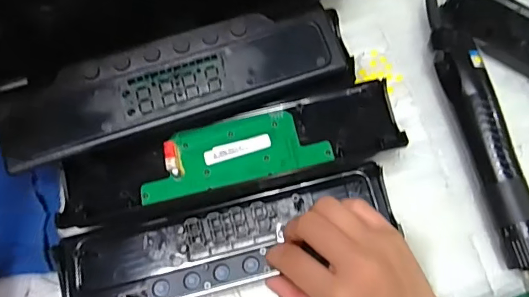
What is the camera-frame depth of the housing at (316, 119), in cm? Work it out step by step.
Edge pixels: (64, 201), (394, 117)
Actual span across the view ≈ 25.8 cm
Span in the image = √((394 - 64)² + (201 - 117)²) = 341 px
Focal length ≈ 440 px
Distance = focal length × actual span / span in the image = 440 × 25.8 / 341 = 33.3 cm
